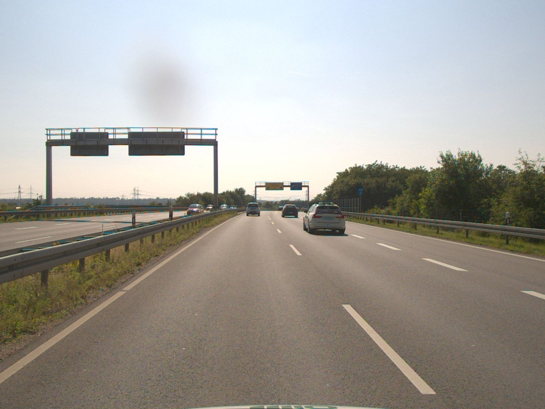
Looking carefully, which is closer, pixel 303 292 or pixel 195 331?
pixel 195 331

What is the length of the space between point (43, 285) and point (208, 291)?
2.68 m

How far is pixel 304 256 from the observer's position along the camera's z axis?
16.1 meters

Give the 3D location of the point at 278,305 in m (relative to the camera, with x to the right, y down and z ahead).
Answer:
(0.09, 1.46, 8.35)

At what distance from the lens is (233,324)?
6.93m

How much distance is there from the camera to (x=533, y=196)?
76.9 ft

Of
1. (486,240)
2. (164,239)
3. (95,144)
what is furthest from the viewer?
(95,144)

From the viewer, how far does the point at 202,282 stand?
1070cm

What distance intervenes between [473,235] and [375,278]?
18053 millimetres

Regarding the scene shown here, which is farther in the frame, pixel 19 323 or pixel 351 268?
pixel 351 268

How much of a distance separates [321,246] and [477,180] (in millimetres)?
17671

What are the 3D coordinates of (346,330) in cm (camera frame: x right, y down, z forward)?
(91, 148, 677)

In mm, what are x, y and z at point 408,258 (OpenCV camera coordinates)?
(3946, 1500, 16072)

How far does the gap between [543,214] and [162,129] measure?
3576cm

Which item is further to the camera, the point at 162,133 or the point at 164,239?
the point at 162,133

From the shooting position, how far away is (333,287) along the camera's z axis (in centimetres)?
1023

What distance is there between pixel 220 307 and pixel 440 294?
401cm

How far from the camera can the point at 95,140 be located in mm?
50353

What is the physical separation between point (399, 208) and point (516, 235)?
2407 cm

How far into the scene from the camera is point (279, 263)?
14085 mm

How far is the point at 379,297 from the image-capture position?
926cm

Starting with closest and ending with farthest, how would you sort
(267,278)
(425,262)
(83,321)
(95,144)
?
(83,321), (267,278), (425,262), (95,144)

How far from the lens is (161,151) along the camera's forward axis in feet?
169
